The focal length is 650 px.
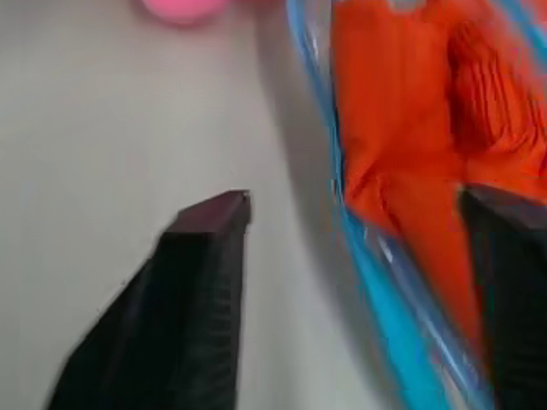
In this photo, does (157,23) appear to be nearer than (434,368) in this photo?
No

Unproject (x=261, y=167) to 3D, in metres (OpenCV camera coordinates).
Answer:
(-0.004, -0.013, 0.214)

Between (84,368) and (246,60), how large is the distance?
0.18 m

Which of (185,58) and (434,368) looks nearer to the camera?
(434,368)

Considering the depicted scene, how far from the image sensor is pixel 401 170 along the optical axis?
0.19 m

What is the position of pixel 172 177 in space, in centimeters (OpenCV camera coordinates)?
(-3.2, -0.9, 21.1)

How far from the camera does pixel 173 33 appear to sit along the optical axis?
243 millimetres

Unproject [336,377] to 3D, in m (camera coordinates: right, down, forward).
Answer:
(0.017, 0.047, 0.180)

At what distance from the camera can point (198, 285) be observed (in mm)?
72

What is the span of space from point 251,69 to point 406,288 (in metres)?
0.10

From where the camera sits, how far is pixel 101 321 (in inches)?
2.79

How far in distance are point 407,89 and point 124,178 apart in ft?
0.31

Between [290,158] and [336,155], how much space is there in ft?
0.06

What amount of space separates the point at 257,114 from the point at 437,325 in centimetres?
9.5

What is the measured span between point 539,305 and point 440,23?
0.524ft

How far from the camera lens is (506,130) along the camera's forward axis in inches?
7.33

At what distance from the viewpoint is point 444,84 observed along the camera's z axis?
0.654 feet

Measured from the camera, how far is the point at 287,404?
0.575 feet

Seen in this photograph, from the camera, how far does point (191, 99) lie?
22.8cm

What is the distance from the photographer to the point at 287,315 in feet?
0.62
